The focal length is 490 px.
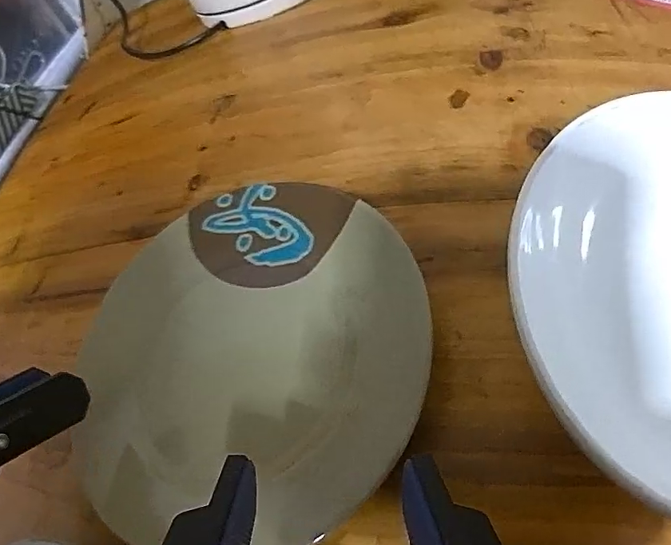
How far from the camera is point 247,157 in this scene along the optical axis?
9.77 inches

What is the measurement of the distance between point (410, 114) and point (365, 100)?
0.096 ft

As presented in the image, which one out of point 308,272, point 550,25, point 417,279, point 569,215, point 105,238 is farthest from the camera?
point 105,238

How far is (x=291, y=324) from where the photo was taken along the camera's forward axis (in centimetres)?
17.3

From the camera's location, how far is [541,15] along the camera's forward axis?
0.771 ft

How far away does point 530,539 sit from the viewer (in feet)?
0.383

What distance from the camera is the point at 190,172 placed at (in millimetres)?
260

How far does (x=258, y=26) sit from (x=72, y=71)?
36.0 centimetres

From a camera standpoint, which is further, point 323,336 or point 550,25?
point 550,25

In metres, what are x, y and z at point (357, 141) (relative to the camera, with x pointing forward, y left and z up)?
(0.224, -0.010, 0.061)

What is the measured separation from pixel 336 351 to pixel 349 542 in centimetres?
6.2

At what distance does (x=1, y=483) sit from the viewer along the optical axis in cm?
20.1

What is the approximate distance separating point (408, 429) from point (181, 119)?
0.251 meters

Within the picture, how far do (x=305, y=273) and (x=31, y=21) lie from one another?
64.1cm

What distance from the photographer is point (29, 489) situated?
192 mm

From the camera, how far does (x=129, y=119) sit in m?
0.332

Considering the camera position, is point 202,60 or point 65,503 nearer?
point 65,503

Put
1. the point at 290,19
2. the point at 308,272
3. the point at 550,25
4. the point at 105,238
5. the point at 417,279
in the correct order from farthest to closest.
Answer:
the point at 290,19, the point at 105,238, the point at 550,25, the point at 308,272, the point at 417,279

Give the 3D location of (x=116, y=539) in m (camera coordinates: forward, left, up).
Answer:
(0.162, 0.089, -0.106)

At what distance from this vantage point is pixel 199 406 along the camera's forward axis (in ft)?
0.561

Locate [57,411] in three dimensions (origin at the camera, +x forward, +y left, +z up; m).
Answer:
(0.146, 0.097, -0.046)

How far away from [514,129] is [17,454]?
22.7 centimetres

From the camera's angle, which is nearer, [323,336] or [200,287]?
[323,336]
